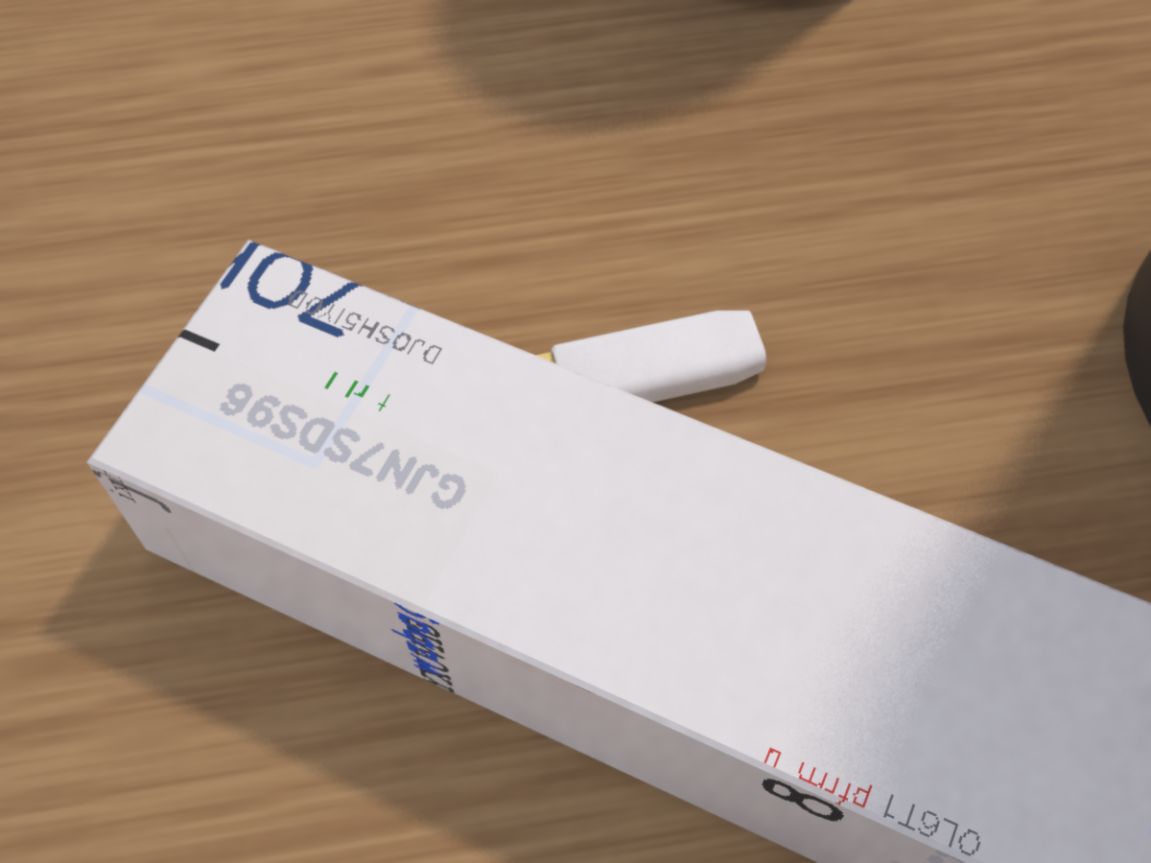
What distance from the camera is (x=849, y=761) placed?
191mm

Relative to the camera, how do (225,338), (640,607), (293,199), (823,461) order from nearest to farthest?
(640,607) → (225,338) → (823,461) → (293,199)

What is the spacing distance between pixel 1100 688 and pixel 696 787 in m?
0.062

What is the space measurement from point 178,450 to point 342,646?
0.152 feet

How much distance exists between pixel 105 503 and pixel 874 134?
17.5cm

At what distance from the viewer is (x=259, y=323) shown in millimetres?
227

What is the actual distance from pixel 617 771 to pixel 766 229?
117 mm

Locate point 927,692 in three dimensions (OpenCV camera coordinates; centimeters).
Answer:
(5.1, 3.8, 19.6)

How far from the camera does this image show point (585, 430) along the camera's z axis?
217 mm

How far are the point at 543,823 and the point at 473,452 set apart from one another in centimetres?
6.2

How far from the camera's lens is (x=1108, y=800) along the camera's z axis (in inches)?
7.43

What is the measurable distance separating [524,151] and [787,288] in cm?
6.4

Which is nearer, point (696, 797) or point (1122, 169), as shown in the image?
point (696, 797)

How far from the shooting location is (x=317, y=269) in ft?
0.761

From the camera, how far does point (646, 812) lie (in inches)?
8.79

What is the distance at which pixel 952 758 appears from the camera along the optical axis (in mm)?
192

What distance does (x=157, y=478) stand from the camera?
0.698ft

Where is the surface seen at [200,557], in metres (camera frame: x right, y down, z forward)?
(-0.064, 0.022, 0.232)

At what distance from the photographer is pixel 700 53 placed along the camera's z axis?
11.97 inches

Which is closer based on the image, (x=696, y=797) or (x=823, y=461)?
(x=696, y=797)

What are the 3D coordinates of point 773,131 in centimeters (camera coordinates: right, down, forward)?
(4.3, -6.5, 29.3)

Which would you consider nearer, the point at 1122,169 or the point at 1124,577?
the point at 1124,577

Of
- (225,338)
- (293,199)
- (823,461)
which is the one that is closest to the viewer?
(225,338)
